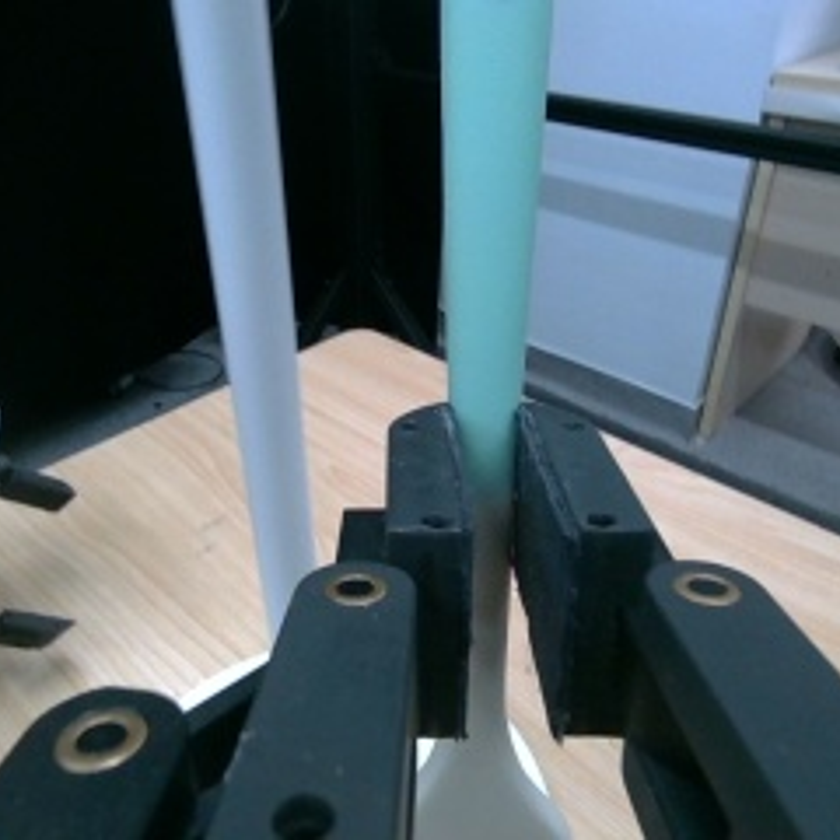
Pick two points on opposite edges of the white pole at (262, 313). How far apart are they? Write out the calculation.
Physical size ≈ 1.8 cm
Endpoints: (219, 319), (292, 309)
Size in the image = √((292 − 219)² + (319 − 309)²) = 74 px
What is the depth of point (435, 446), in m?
0.09
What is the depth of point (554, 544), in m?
0.08
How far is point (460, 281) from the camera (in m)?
0.09
